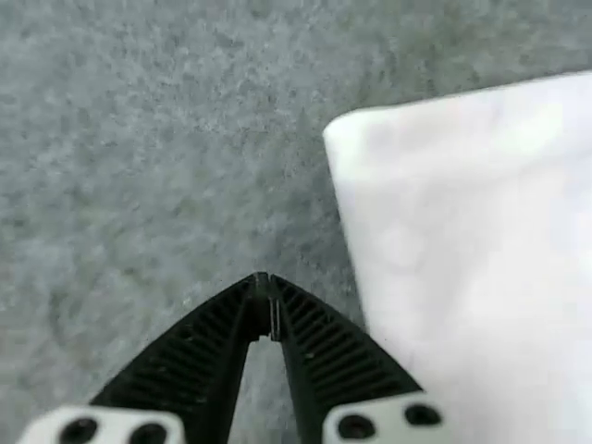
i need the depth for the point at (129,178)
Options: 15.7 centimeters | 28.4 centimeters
15.7 centimeters

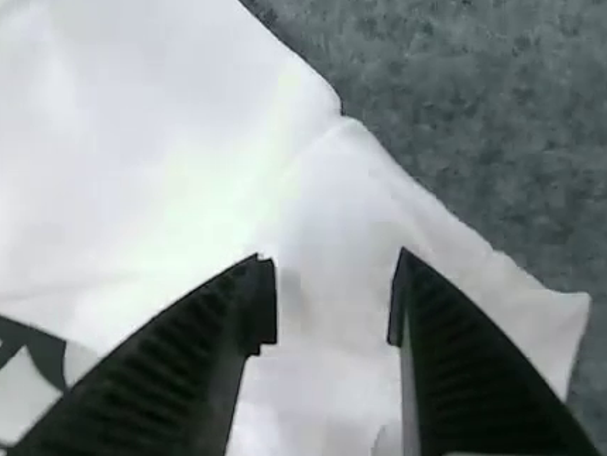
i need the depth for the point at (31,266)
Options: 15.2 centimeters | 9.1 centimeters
15.2 centimeters

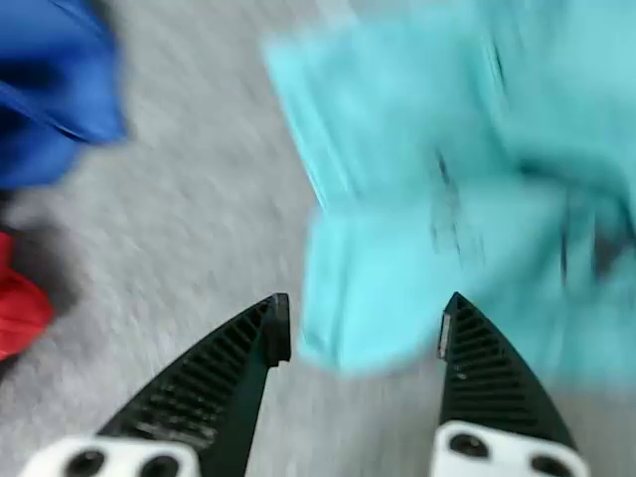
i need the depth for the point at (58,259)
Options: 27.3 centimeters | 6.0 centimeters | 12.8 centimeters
27.3 centimeters

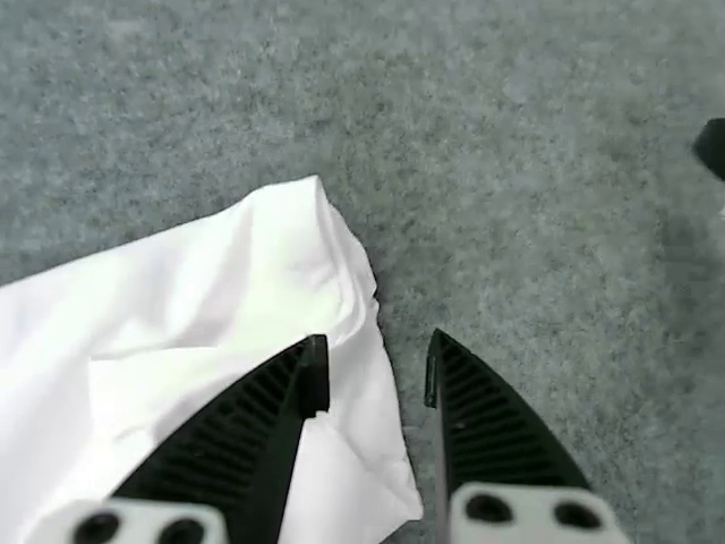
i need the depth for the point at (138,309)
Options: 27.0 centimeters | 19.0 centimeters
19.0 centimeters

